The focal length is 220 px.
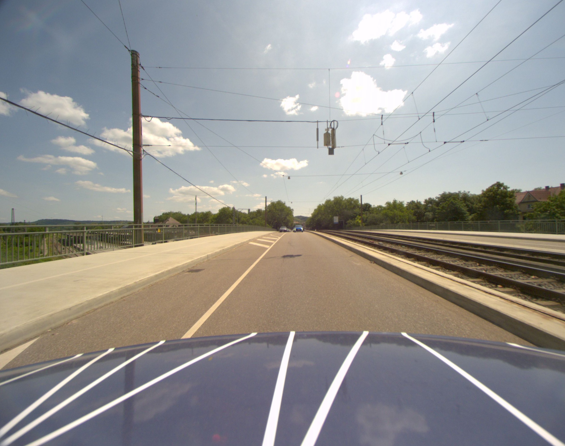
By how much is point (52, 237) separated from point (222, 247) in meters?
6.98

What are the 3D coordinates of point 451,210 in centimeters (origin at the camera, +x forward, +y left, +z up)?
(5730, -4661, 347)

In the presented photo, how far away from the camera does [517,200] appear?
53.3 m

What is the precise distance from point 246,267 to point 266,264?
85 centimetres

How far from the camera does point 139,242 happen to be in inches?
482

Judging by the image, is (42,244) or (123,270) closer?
(123,270)

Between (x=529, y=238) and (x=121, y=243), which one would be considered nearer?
(x=121, y=243)

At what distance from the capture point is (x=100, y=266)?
7.59 meters

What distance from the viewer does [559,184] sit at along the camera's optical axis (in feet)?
154

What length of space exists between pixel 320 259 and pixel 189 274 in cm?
505

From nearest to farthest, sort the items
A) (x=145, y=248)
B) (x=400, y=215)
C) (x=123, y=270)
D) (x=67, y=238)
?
(x=123, y=270) < (x=67, y=238) < (x=145, y=248) < (x=400, y=215)

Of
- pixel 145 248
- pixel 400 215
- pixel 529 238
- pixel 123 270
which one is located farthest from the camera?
pixel 400 215

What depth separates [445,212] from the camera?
5847 cm

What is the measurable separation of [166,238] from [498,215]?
62.9 m

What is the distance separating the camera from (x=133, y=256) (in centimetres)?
967

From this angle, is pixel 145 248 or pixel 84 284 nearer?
pixel 84 284

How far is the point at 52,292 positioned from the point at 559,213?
6038 centimetres

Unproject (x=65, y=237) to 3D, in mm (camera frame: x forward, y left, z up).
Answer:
(8390, 7976, -530)

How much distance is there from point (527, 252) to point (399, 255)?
461 centimetres

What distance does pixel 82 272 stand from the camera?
6778 mm

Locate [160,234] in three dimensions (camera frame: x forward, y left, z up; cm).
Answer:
(1385, 755, -74)

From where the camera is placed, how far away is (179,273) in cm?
719

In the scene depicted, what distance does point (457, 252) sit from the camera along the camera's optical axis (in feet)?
27.2
